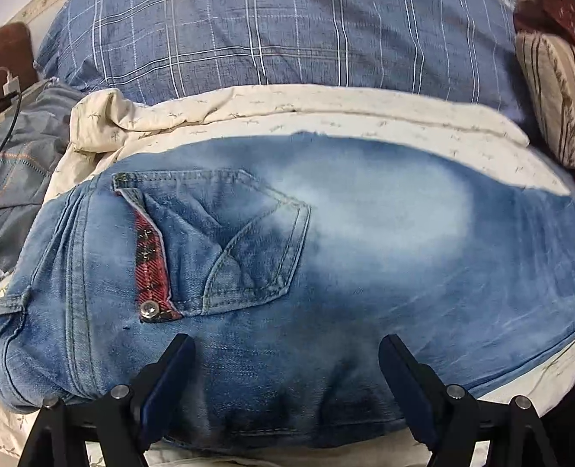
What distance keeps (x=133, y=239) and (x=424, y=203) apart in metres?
0.197

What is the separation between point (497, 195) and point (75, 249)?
330 mm

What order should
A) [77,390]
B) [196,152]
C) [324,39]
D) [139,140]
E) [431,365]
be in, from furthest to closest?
1. [324,39]
2. [139,140]
3. [196,152]
4. [431,365]
5. [77,390]

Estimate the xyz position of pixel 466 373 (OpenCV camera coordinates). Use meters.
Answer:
(0.106, 0.078, 0.113)

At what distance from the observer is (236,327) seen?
0.123 m

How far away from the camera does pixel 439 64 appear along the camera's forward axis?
0.395 metres

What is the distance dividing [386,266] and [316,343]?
69 millimetres

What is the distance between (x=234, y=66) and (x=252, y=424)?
1.625ft

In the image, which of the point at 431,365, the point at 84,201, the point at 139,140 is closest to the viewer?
the point at 431,365

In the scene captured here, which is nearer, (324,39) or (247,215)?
(247,215)

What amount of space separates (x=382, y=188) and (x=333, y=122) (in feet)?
0.601

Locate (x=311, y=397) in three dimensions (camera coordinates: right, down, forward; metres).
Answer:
(0.011, 0.075, 0.105)

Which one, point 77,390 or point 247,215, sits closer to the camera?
point 77,390

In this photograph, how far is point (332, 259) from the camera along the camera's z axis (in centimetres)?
16.0

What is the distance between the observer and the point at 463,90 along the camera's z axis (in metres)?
0.416

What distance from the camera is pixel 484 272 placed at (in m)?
0.156

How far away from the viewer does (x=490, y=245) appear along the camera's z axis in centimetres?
16.9

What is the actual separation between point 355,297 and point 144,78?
50.9cm

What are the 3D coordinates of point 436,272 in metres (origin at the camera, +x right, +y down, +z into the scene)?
(0.100, 0.024, 0.157)

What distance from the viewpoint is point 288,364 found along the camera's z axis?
0.115m

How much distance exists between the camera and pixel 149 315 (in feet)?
0.367

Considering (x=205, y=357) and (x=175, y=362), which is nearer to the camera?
(x=175, y=362)

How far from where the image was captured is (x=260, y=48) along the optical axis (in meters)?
0.386
